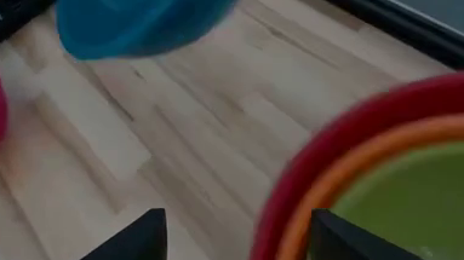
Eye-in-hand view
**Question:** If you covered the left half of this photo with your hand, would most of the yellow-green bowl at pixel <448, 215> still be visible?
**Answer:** Yes

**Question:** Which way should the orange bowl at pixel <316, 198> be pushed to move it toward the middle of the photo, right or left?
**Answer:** Left

